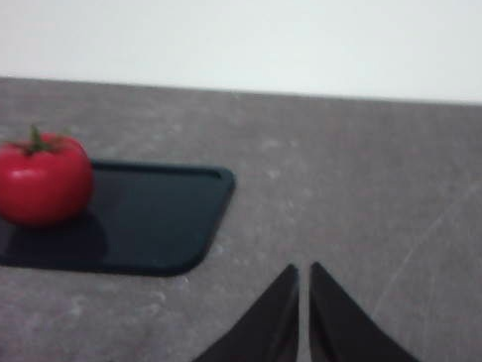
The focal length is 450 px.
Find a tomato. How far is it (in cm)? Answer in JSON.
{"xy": [39, 178], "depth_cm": 33.7}
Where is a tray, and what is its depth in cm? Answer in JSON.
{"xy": [149, 222], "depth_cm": 38.2}
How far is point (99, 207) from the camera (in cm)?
40.1
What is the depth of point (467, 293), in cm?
32.6
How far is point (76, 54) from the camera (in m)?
0.70
